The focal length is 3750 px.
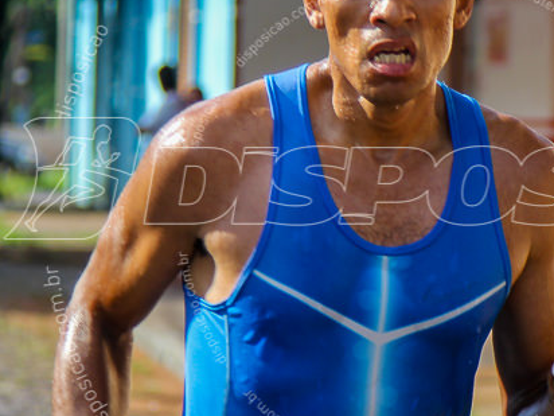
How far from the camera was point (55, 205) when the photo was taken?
155ft

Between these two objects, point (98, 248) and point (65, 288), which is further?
point (65, 288)

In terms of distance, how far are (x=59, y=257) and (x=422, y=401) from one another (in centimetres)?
3328

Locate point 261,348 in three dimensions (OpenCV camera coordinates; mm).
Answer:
(-23, 211, 5653)

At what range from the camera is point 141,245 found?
5.94 metres

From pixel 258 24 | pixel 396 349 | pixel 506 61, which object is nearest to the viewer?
pixel 396 349

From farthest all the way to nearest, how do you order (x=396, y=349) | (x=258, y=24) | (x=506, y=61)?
(x=258, y=24)
(x=506, y=61)
(x=396, y=349)

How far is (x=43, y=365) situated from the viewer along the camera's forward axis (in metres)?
23.4

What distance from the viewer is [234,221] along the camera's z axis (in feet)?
18.9

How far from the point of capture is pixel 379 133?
5968 mm

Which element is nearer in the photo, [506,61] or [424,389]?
[424,389]

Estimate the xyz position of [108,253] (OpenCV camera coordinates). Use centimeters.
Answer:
(-27, 7, 604)

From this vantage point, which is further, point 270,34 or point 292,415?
point 270,34

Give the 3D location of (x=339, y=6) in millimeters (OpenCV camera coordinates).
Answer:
(96, -309, 5748)

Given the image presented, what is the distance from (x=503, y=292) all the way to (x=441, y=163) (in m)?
0.24

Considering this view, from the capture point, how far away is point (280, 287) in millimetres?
5617

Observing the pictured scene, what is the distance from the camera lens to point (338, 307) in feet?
18.5

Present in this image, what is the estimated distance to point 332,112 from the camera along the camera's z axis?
5.97 metres

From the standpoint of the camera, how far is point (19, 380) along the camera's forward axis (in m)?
22.0

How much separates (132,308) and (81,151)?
35124mm

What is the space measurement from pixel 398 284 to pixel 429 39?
14.8 inches

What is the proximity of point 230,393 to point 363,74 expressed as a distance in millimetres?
526

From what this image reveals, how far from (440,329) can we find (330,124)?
15.8 inches
